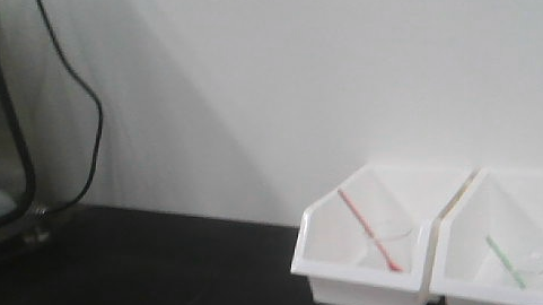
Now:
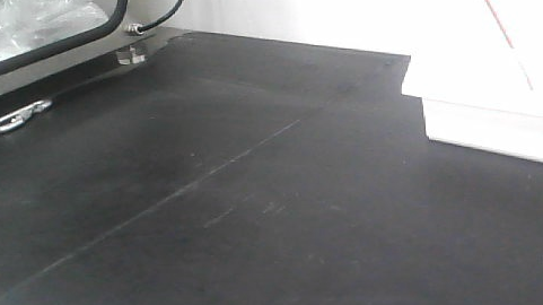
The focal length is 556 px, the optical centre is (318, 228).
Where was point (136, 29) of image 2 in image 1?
[43, 213]
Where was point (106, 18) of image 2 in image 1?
[14, 205]
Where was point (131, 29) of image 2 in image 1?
[38, 213]
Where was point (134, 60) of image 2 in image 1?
[40, 238]
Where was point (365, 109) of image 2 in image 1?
[261, 278]
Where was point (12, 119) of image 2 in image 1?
out of view
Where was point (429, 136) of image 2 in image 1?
[316, 301]
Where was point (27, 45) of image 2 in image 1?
out of view
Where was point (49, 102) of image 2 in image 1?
out of view
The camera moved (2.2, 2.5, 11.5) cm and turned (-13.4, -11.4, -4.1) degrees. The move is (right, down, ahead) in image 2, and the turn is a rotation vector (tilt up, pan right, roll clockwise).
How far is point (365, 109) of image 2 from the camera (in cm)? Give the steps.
Match in image 1: (261, 278)
Lens distortion: small
Corrected for the turn = (261, 278) rotated by (13.4, 11.4, 4.1) degrees = (374, 147)
Shift in y = 147 − 109 = 38 px
Pixels from centre = 147 − 228 = -81 px
Depth = (focal length × move down − pixels from centre × move ahead) / shift = (556 × 2.5 − (-81) × 11.5) / 38 = (1390 − (-931.5)) / 38 = 2321.5 / 38 = 61.1 cm
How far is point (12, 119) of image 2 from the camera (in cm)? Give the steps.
Match in image 1: out of view, so can't triangulate
Depth ≈ 70.9 cm
